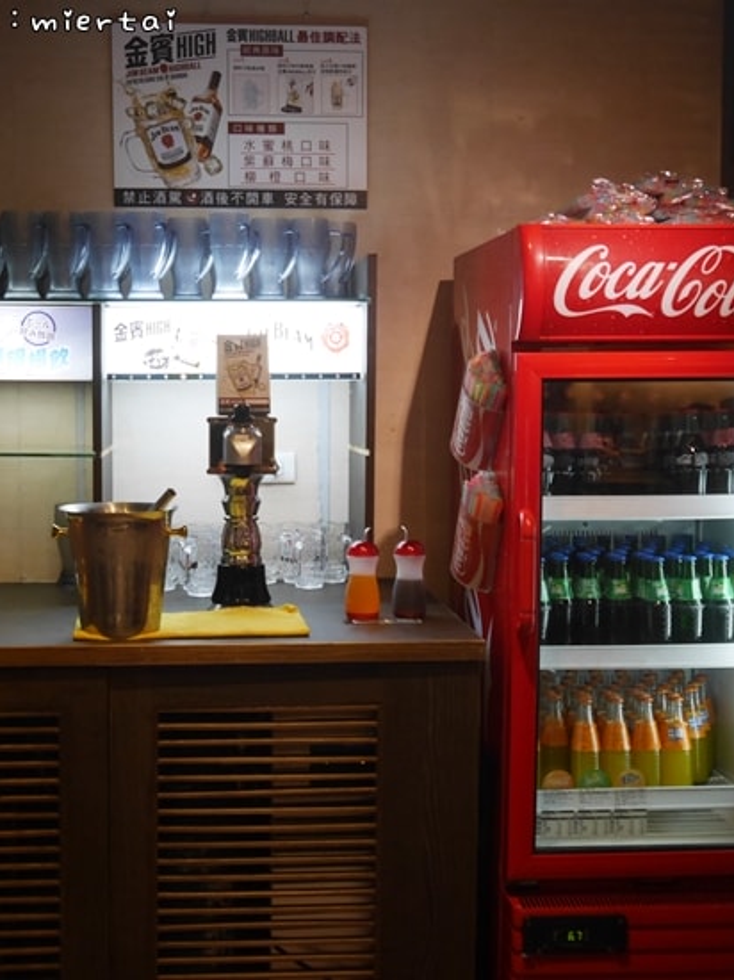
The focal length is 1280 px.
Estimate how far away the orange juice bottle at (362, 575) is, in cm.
243.7
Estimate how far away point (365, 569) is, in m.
2.40
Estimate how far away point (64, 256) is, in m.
2.58
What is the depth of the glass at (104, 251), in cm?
262.6
